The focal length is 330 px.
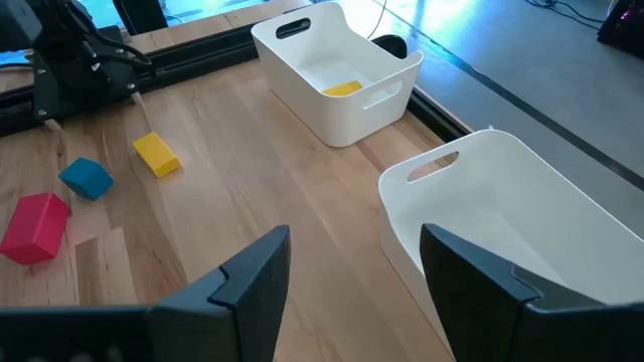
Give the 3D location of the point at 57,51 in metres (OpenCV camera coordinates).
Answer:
(-0.331, -0.159, 0.395)

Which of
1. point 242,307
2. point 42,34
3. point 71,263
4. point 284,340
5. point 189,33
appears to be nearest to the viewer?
point 242,307

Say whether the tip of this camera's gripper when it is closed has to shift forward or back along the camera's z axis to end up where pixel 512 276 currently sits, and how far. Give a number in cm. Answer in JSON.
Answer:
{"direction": "back", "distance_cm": 4.0}

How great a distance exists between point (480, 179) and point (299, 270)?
0.657 ft

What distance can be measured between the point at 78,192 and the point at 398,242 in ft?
1.113

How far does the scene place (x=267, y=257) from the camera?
3.16 inches

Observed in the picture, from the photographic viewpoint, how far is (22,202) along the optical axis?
0.318 m

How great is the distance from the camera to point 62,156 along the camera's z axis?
39.6cm

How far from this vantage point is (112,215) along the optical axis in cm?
34.1

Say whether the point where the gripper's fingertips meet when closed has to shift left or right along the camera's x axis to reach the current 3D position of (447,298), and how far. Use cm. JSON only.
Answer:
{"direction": "right", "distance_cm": 2.1}

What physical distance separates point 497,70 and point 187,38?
1975 mm

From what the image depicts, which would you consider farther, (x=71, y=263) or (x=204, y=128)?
(x=204, y=128)

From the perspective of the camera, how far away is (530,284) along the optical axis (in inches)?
2.57

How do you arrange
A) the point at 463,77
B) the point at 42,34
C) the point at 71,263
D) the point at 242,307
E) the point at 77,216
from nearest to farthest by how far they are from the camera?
the point at 242,307 < the point at 71,263 < the point at 77,216 < the point at 42,34 < the point at 463,77

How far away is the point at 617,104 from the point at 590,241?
2102mm

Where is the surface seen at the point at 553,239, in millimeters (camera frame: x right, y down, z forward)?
(197, 51, 283)

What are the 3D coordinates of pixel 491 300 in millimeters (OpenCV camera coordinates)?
(34, 25, 67)

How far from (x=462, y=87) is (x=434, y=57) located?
0.345 metres

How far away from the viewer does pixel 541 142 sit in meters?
1.605

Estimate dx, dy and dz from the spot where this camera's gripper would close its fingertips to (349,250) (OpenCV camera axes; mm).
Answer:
(10, 48, 204)

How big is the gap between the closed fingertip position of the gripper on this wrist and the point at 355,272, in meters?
0.202

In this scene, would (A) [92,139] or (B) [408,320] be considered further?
(A) [92,139]

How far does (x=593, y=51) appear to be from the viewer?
2.109 meters

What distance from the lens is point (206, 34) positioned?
573mm

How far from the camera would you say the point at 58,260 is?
12.14 inches

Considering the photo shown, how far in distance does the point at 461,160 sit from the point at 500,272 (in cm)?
25.7

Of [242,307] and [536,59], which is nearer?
[242,307]
